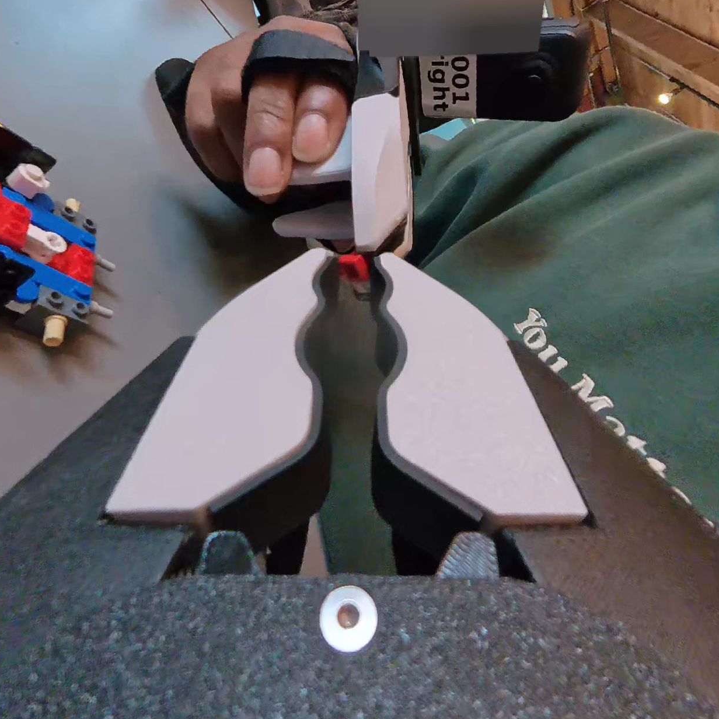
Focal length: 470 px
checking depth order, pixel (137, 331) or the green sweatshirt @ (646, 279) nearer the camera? Pixel (137, 331)
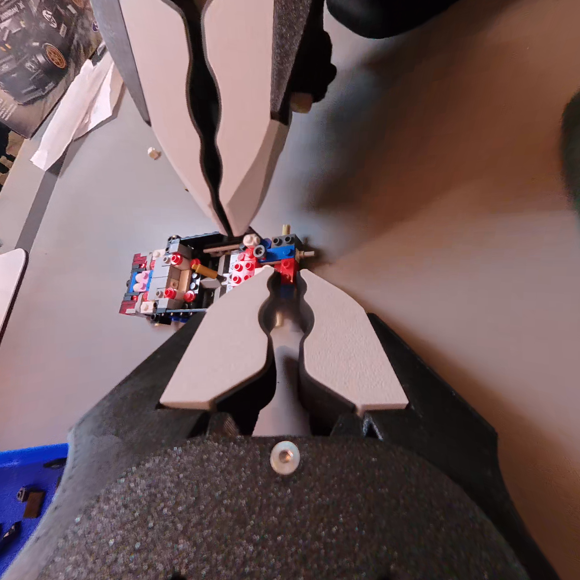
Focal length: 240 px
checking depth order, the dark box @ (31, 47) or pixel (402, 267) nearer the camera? Pixel (402, 267)
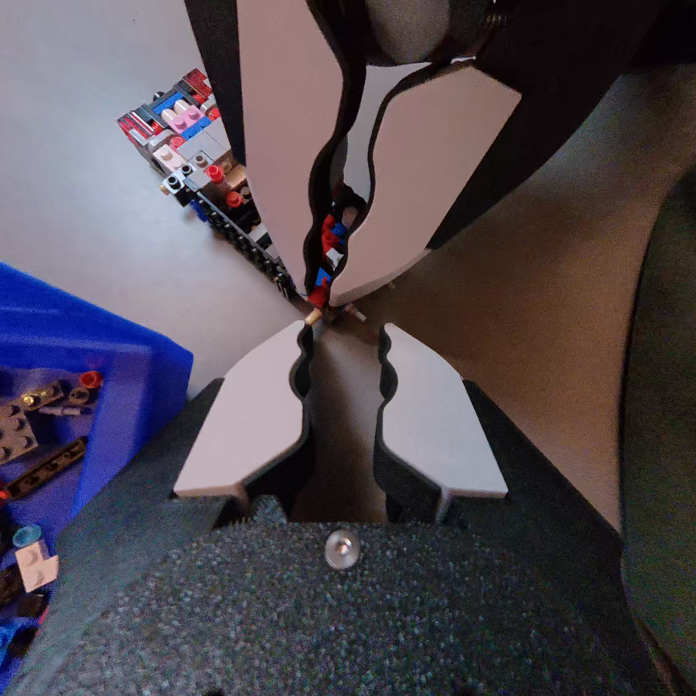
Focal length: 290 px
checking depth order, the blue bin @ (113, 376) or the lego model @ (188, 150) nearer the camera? The blue bin
